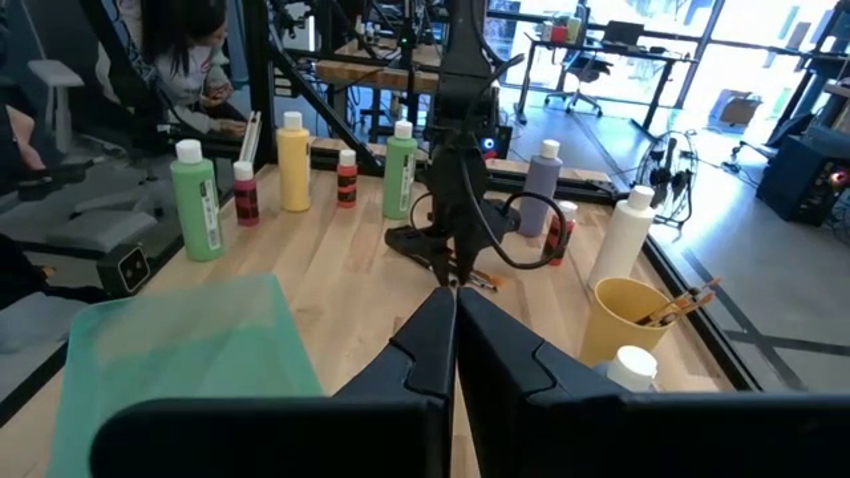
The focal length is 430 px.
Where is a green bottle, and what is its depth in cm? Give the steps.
Position in the image: (193, 173)
Edges: (187, 139), (206, 260)
Apparent span = √((206 − 187)² + (260 − 139)²) = 122 px
True span ≈ 16.3 cm
Depth = focal length × true span / apparent span = 430 × 16.3 / 122 = 57.5 cm
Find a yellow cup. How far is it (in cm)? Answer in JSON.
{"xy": [627, 299], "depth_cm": 47.7}
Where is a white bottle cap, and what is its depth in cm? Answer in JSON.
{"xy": [632, 369], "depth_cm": 28.4}
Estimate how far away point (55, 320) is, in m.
0.599
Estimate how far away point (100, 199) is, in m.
0.875
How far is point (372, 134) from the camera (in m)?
2.945
